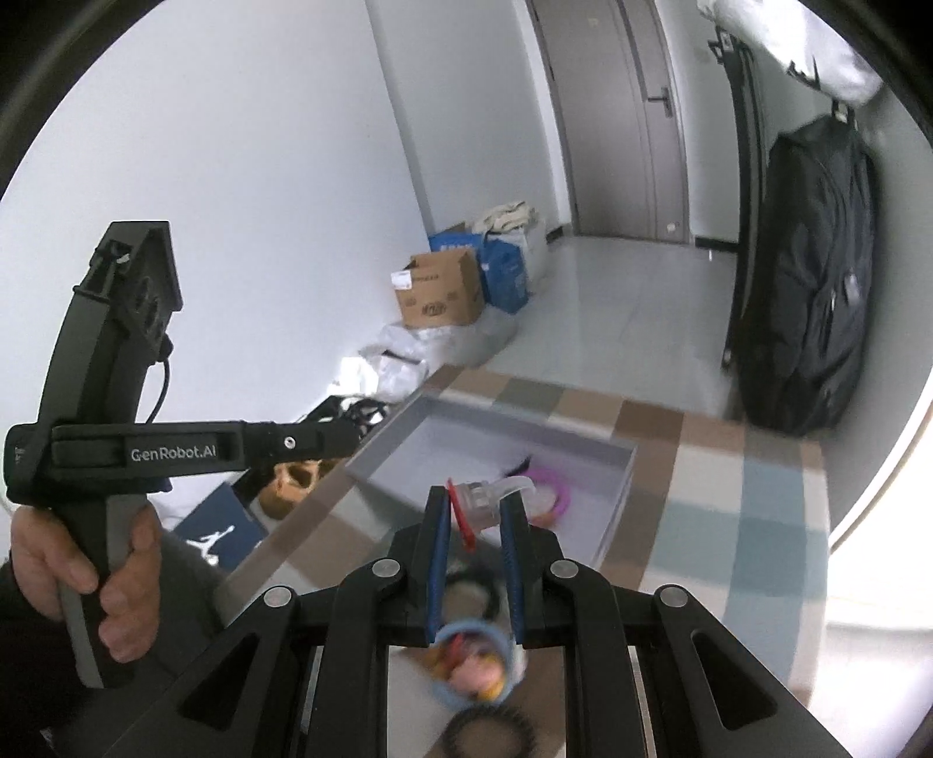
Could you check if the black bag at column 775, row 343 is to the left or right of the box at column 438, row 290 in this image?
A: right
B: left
A
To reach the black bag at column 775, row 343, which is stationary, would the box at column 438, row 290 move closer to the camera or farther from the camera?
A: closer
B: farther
A
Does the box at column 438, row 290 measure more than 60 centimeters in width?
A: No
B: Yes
A
